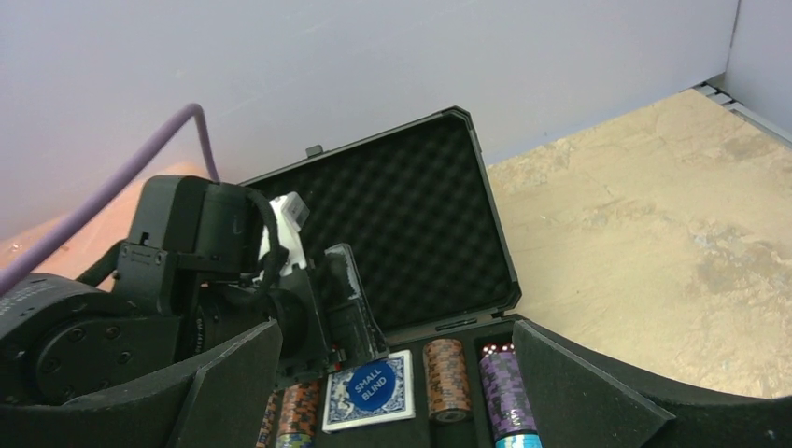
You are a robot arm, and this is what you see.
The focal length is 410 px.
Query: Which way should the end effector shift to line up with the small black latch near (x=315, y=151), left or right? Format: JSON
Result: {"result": "left"}
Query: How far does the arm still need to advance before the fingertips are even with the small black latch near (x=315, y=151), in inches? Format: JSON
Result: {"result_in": 11.6}
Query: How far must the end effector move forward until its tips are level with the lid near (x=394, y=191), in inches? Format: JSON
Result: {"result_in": 10.6}
